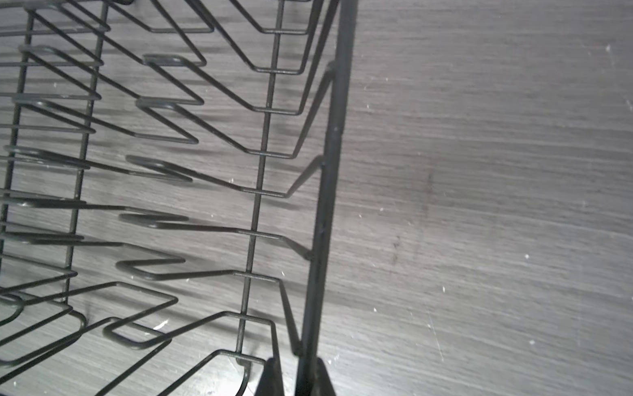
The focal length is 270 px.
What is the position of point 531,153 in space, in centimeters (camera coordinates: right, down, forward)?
(12.9, -2.5, 17.6)

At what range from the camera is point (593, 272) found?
164 millimetres

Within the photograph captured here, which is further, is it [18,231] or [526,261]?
[18,231]

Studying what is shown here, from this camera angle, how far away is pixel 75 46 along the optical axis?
0.216 meters

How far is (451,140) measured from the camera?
184 mm

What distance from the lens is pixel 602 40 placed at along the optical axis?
17.9 cm

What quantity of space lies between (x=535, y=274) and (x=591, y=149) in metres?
0.074

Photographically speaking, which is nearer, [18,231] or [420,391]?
[420,391]

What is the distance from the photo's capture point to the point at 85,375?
0.204 m

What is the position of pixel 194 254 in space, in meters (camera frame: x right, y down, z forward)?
(-0.091, 0.039, 0.194)

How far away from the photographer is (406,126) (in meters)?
0.189

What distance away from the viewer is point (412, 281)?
17.7 cm

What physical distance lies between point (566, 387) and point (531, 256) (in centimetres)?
6.9

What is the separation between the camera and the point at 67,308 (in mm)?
205

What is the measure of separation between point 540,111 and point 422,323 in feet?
0.460

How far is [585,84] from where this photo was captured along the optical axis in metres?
0.177

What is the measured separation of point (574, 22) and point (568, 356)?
7.22 inches

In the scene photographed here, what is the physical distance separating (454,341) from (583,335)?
6.7cm

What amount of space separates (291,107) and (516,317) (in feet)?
0.620

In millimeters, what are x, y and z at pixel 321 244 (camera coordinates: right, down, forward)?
(1, 11, 69)

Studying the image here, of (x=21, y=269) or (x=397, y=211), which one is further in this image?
(x=21, y=269)
